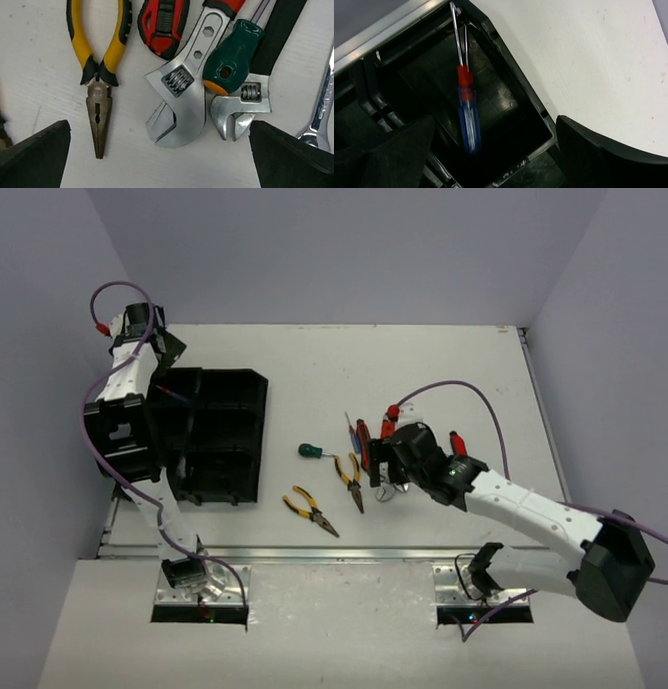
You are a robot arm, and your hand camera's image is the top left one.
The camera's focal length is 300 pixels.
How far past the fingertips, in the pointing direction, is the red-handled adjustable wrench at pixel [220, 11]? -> 12.3 centimeters
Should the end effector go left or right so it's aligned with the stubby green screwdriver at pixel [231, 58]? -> right
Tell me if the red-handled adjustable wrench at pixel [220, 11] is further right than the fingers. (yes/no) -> yes
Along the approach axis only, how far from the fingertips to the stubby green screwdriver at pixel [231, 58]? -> 8.1 centimeters
